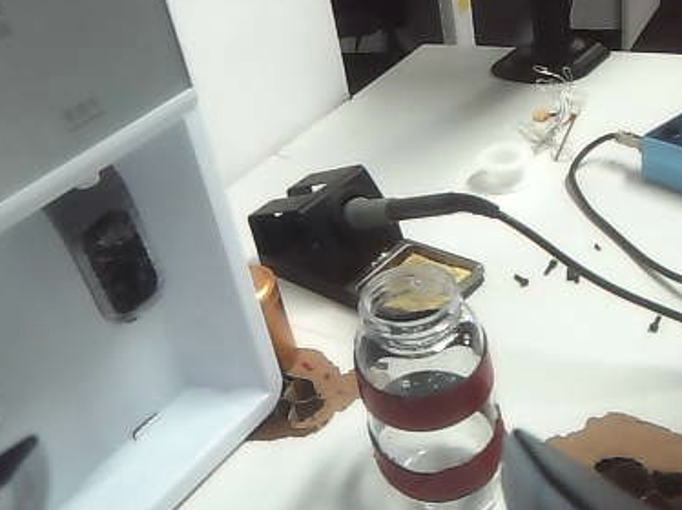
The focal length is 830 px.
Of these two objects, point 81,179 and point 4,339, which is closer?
point 81,179

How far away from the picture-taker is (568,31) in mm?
783

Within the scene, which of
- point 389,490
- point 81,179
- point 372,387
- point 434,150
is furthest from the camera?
point 434,150

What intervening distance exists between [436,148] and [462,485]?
39.1cm

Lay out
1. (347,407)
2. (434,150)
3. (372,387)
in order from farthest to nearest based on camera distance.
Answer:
(434,150), (347,407), (372,387)

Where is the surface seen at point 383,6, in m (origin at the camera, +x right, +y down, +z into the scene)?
(0.093, -0.547, 1.832)

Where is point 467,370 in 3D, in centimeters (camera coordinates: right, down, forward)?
(5.5, 5.1, 37.0)

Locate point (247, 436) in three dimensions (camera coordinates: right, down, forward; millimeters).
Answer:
(-56, 109, 494)

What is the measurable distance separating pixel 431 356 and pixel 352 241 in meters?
0.229

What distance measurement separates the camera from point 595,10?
1.943 m

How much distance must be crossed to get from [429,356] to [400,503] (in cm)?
11.3

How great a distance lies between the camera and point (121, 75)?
0.355m

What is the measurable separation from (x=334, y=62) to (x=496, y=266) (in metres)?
0.344

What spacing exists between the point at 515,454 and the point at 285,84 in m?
0.714

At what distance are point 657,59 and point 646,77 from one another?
36mm

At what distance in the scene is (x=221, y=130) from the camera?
2.432ft

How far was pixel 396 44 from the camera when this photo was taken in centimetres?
194.1

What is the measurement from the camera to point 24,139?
0.325m

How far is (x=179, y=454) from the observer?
0.471m

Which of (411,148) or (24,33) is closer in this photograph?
(24,33)

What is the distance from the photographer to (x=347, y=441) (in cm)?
48.0

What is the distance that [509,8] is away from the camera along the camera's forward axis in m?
1.522

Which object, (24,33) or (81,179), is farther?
(81,179)
